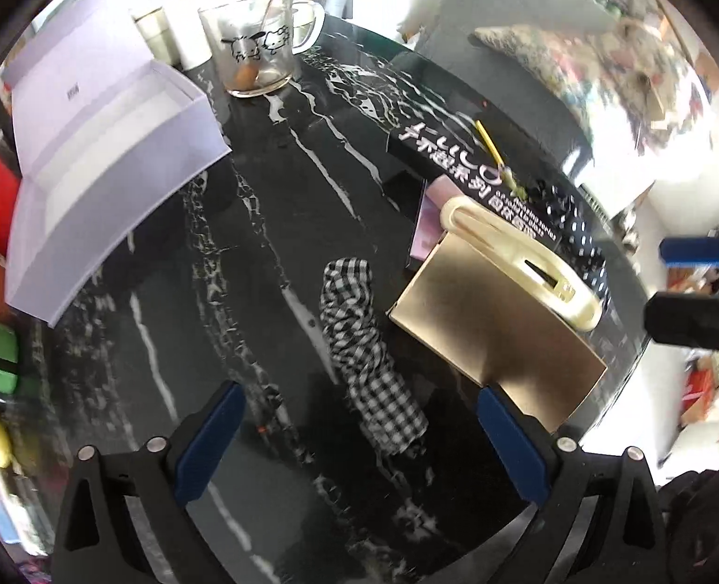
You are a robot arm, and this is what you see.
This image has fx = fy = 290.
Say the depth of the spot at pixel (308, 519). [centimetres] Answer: 11.2 centimetres
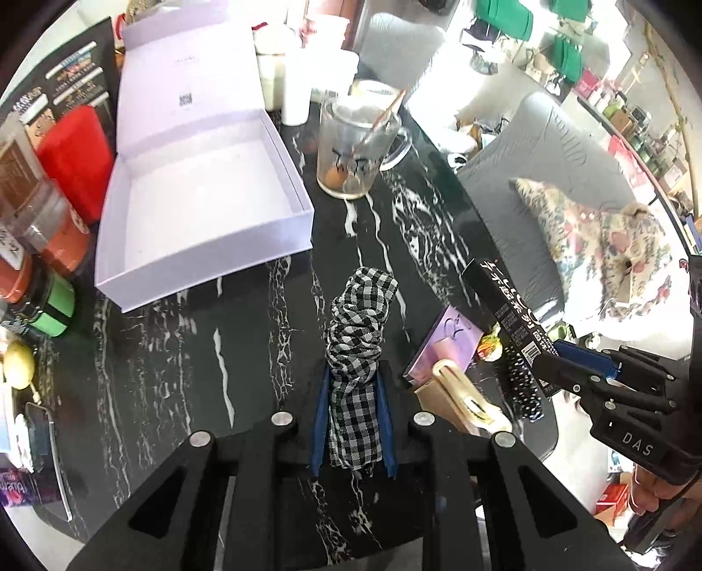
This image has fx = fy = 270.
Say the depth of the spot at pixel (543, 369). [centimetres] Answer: 13.8 centimetres
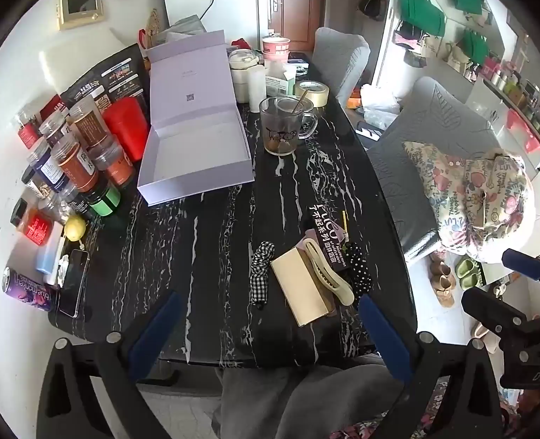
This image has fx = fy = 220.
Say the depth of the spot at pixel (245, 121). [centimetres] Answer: 52.6 centimetres
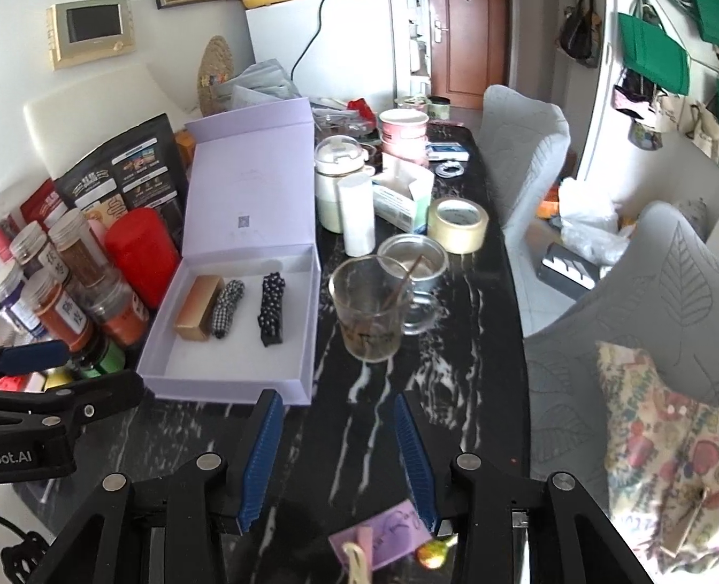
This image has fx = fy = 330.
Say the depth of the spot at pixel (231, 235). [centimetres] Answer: 47.9 centimetres
